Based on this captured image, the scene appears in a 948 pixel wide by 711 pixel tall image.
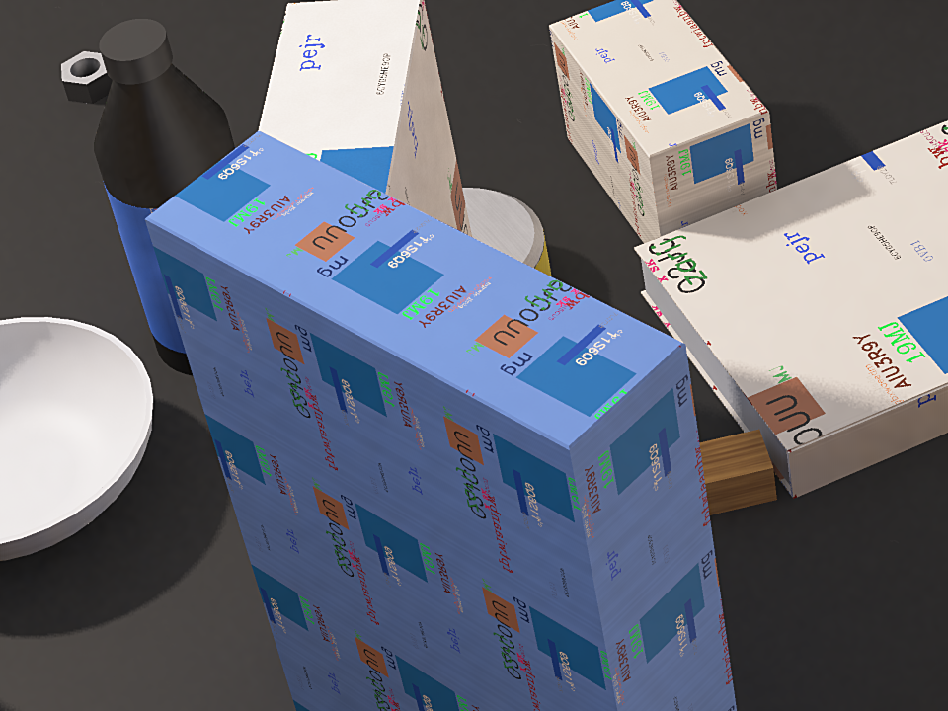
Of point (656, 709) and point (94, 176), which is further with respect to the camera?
point (94, 176)

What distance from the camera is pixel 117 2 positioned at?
1567 millimetres

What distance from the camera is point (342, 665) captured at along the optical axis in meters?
1.10

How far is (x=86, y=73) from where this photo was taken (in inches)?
59.72

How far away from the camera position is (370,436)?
96.4 cm

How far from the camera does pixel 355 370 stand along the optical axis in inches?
37.04

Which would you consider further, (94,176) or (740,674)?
(94,176)

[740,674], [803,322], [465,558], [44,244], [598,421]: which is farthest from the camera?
[44,244]

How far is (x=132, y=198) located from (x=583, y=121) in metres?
0.24

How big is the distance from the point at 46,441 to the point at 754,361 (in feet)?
1.09

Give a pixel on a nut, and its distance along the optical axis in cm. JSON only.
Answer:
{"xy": [85, 78], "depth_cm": 149.7}

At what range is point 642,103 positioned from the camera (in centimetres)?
131.7

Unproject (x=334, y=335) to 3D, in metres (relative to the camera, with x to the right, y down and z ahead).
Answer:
(-0.046, -0.007, 0.936)

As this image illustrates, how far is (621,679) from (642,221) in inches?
16.84

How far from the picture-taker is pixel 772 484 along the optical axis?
1.22m

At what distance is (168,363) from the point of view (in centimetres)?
134.3

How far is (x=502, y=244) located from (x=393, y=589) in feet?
1.06

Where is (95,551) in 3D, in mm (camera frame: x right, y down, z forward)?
(-169, 88, 1263)
